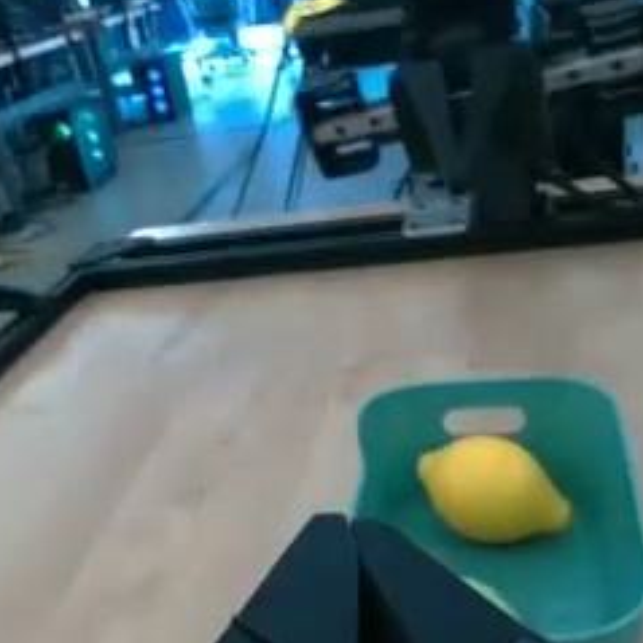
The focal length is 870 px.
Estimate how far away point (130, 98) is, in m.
4.609
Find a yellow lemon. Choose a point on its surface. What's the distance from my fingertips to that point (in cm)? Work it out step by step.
Where the fingertips would meet: pixel (359, 564), depth ≈ 11.0 cm
Yellow lemon: pixel (501, 507), depth ≈ 34.3 cm
Ahead = object depth − fingertip depth = 34.3 − 11.0 = 23.3 cm
Right of the fingertips ≈ 7.7 cm
Down from the fingertips ≈ 1.8 cm
Straight-line distance = √(ahead² + right² + down²) = √(23.3² + 7.7² + 1.8²) = 24.6 cm
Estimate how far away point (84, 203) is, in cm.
391.6
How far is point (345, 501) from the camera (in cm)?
41.5
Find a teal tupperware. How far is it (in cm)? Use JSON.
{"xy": [574, 579], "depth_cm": 33.5}
